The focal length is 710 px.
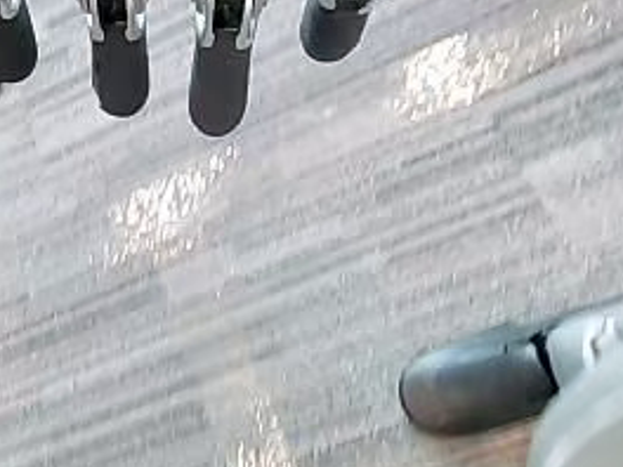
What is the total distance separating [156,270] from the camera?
2.028 feet

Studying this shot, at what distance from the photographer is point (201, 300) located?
0.610 m

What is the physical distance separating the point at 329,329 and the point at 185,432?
0.485ft

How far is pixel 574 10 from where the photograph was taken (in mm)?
583

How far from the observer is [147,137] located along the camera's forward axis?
62.7 centimetres

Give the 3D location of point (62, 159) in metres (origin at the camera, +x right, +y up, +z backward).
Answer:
(-0.232, 0.067, -0.640)

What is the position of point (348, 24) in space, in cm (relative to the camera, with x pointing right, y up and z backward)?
(0.9, 4.8, -16.5)

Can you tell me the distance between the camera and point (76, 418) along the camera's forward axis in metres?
0.623

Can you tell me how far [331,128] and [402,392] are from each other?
8.25 inches

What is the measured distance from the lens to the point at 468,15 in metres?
0.594

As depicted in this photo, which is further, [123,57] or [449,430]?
[449,430]

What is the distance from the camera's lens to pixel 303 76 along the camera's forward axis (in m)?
0.607

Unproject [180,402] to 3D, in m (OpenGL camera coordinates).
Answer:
(-0.110, -0.140, -0.609)

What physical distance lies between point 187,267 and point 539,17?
1.137 feet

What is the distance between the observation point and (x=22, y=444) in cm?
63.1

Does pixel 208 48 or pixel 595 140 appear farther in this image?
pixel 595 140

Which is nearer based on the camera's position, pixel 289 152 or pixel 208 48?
pixel 208 48

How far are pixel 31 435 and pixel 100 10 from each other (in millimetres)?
581

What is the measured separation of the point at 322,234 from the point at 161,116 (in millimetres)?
177

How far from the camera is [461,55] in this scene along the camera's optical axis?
0.592 metres

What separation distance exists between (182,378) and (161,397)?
0.025 metres
